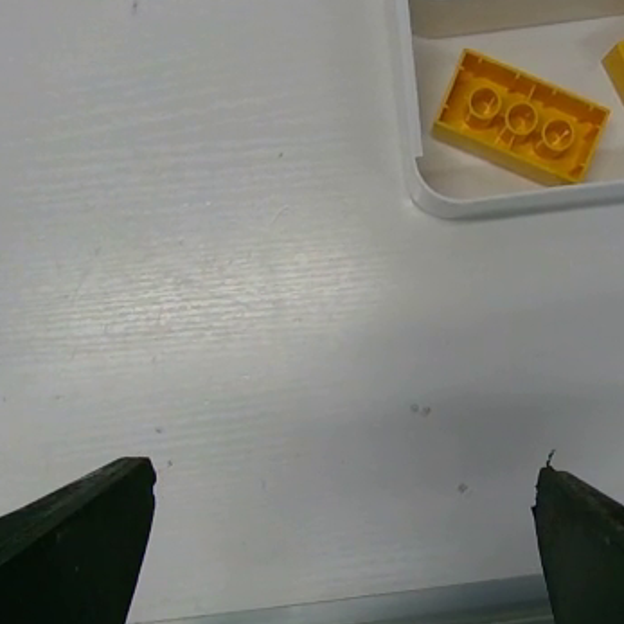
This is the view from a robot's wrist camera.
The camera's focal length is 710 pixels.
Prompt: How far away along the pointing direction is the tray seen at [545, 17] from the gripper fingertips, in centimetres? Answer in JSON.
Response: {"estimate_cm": 22.2}

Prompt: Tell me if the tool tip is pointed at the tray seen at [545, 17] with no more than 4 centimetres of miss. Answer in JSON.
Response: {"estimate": false}

